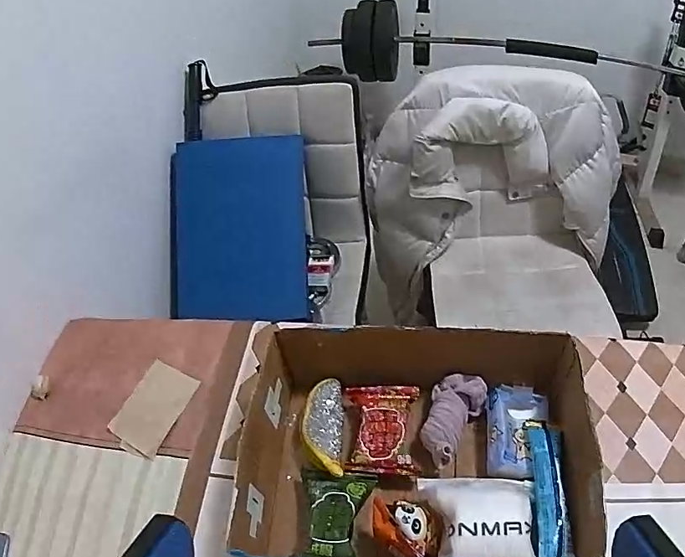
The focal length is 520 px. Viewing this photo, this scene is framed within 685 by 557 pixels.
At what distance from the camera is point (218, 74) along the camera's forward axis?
1.27 meters

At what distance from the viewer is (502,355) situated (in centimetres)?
55.5

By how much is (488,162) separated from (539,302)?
0.34m

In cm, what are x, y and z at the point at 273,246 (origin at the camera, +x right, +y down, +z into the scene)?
(-15.0, -7.0, 110.7)

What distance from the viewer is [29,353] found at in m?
0.69

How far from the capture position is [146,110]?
0.98 metres

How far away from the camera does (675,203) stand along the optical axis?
1.96 m

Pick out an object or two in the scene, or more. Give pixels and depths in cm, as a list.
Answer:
- blue tissue pack (508, 440): 51.7 cm
- white roll (488, 534): 42.4 cm
- barbell rack (529, 49): 163.3 cm
- silver-yellow pouch (325, 424): 55.7 cm
- green packet (331, 518): 46.9 cm
- open cardboard box (254, 461): 49.7 cm

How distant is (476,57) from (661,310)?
1.18 metres

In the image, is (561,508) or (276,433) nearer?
(561,508)

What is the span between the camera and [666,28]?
1.64 m

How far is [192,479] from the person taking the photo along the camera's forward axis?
57.1 centimetres

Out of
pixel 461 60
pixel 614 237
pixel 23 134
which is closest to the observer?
pixel 23 134

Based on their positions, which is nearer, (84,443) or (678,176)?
(84,443)

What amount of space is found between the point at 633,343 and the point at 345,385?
0.41 m

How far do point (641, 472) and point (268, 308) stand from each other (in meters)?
0.80

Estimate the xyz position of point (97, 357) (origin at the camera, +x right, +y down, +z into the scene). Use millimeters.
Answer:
(-380, 108, 724)

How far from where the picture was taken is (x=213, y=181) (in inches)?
43.47
